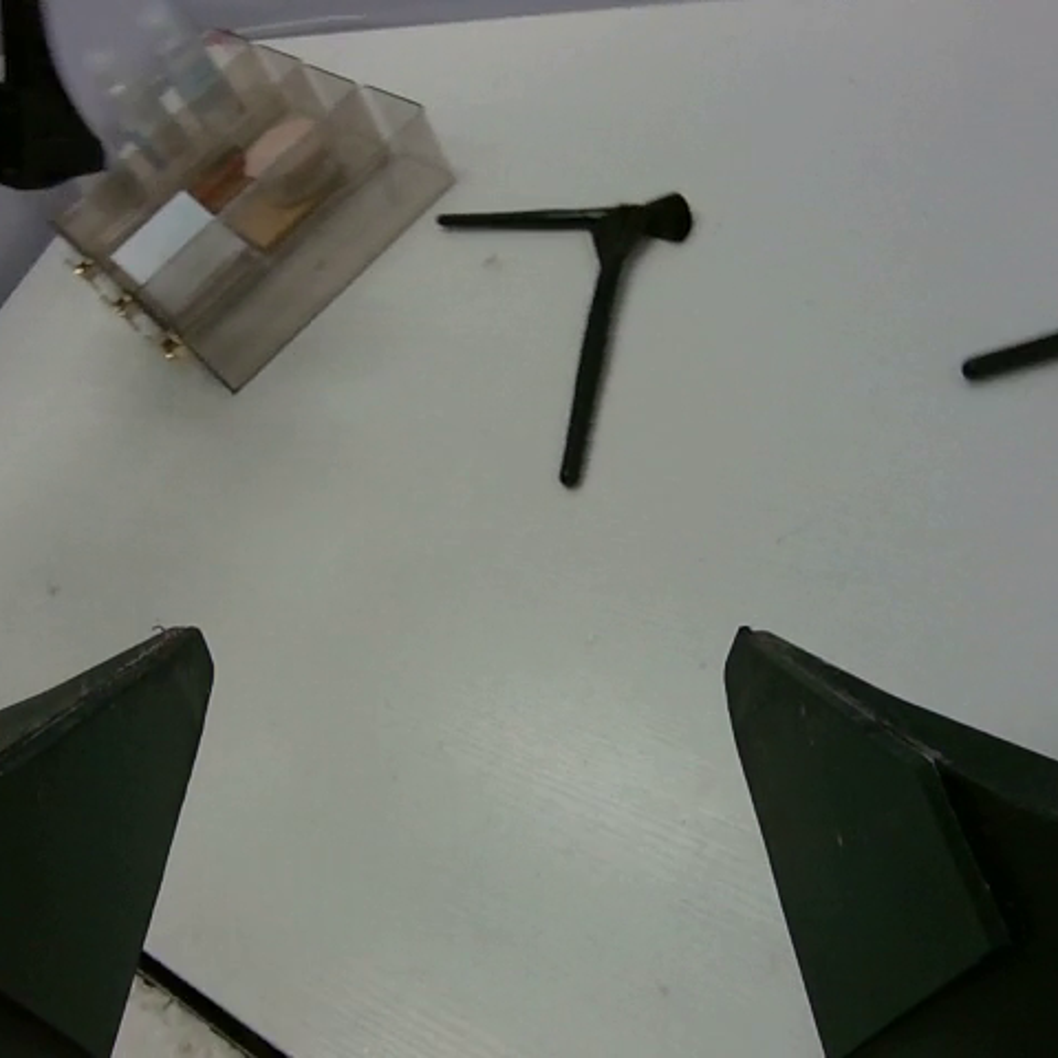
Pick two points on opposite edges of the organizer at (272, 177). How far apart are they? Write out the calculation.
Physical size ~ 23.9 cm
Edge pixels: (117, 310), (348, 80)
Size in the image = sqrt((348 - 117)**2 + (310 - 80)**2) = 326 px
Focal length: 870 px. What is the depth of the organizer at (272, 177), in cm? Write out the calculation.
Distance from the camera = focal length * physical size / size in the image = 870 * 23.9 / 326 = 63.8 cm
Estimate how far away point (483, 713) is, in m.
0.408
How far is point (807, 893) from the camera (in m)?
0.113
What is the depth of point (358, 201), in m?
0.602
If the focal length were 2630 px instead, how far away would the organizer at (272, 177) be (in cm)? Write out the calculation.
Distance from the camera = focal length * physical size / size in the image = 2630 * 23.9 / 326 = 192.8 cm
